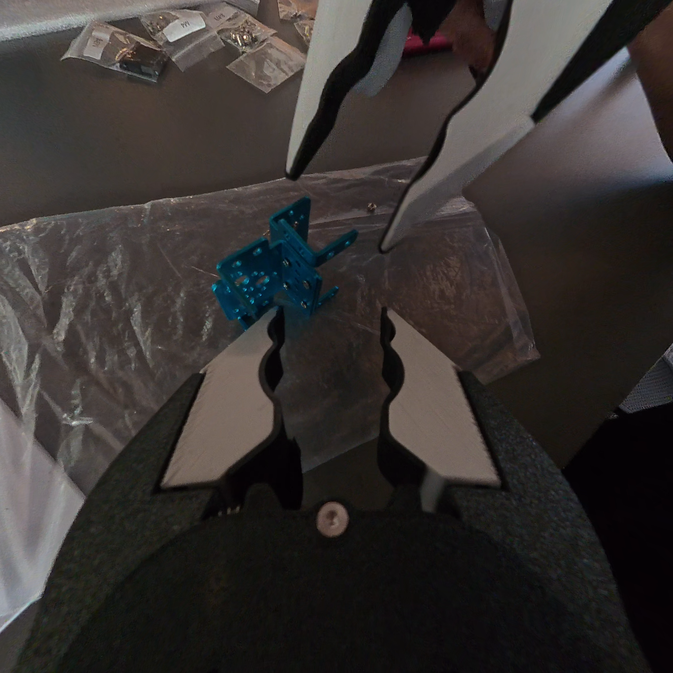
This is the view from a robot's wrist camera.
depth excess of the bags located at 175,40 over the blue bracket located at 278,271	6.8 cm.
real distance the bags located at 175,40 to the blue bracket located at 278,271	21.6 cm.
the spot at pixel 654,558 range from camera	13.4 cm.
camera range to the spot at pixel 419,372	9.2 cm.
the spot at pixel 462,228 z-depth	20.6 cm.
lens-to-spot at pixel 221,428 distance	7.3 cm.
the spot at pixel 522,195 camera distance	22.7 cm.
